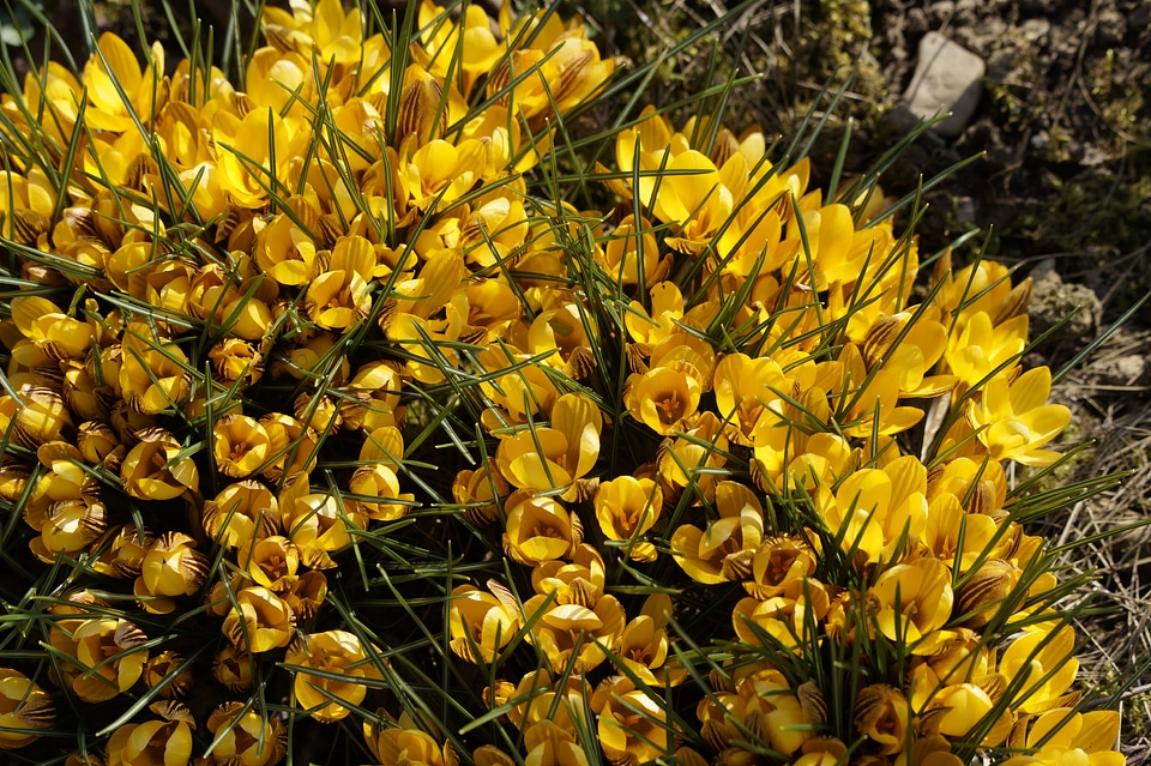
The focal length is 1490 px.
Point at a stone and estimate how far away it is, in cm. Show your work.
Location: (946, 83)
Edges: (941, 35), (950, 137)
Size in pixels = sqrt((950 - 941)^2 + (137 - 35)^2) = 102 px
Real size ≈ 4.7 cm
Depth = focal length * real size / size in pixels = 1490 * 4.7 / 102 = 68.7 cm
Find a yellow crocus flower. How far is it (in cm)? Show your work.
Location: (1019, 417)
Edges: (999, 374), (1042, 465)
Size in pixels = sqrt((1042 - 999)^2 + (465 - 374)^2) = 101 px
Real size ≈ 3.6 cm
Depth = focal length * real size / size in pixels = 1490 * 3.6 / 101 = 53.1 cm
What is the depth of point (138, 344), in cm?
52.2
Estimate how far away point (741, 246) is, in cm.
55.0
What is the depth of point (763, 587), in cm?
48.3
